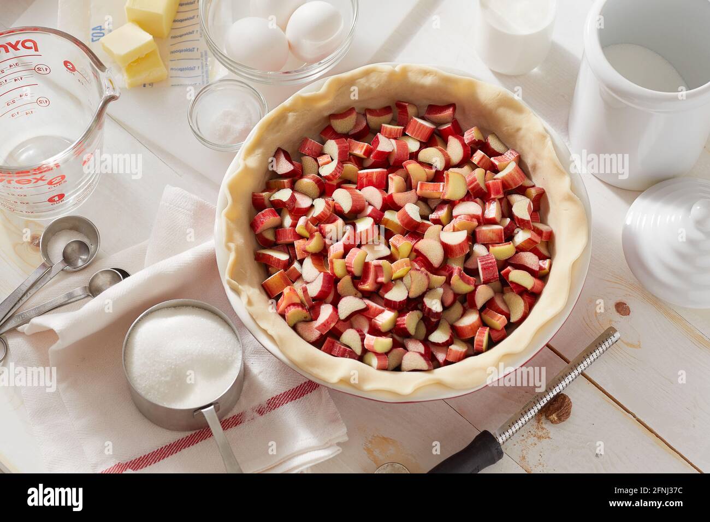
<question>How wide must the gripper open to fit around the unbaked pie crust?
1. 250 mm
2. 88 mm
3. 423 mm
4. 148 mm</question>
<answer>1</answer>
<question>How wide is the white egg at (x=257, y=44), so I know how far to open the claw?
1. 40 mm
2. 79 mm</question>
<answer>1</answer>
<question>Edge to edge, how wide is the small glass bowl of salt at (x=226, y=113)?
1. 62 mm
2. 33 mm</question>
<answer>1</answer>
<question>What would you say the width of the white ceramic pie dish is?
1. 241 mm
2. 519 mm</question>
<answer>1</answer>
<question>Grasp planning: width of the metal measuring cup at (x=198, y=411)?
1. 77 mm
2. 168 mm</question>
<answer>1</answer>
